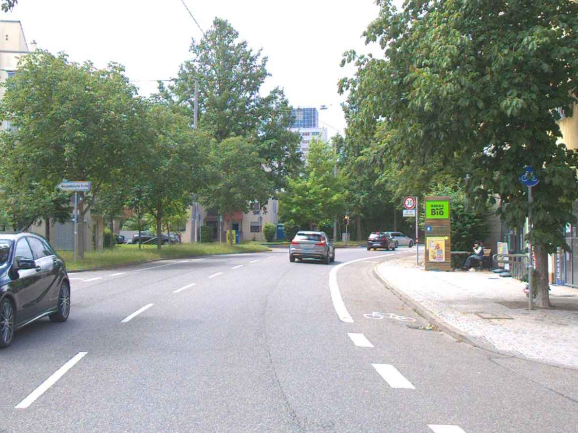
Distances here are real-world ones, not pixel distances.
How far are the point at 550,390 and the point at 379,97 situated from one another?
9.69m

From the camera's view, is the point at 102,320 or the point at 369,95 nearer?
the point at 102,320

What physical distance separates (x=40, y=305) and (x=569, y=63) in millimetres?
12587

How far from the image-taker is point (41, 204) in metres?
40.9

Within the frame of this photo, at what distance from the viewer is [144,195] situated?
41.5 metres

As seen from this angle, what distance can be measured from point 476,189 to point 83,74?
21.7 metres

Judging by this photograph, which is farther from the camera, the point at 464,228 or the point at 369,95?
the point at 464,228

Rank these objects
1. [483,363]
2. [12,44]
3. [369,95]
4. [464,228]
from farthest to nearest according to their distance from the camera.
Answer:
[12,44], [464,228], [369,95], [483,363]

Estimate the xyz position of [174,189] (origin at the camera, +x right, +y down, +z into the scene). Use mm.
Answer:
(-6287, -1439, 42678)

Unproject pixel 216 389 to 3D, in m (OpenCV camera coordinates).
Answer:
(-0.71, 1.63, 7.73)

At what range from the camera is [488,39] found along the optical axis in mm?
16065

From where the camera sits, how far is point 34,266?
424 inches

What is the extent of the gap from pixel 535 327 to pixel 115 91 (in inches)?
908

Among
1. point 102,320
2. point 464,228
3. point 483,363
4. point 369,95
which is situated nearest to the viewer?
point 483,363

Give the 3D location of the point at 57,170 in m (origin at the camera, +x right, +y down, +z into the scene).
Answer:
(-9.36, -1.77, 31.14)

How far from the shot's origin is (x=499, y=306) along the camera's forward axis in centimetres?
1780

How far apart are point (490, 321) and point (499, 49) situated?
510 cm

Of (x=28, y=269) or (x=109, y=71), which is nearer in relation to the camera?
(x=28, y=269)

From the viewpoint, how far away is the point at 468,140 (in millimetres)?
16690

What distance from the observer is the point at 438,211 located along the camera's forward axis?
3301 cm

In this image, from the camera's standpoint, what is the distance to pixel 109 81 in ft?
116

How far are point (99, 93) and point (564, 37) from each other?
19509 millimetres

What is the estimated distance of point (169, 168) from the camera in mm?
42409
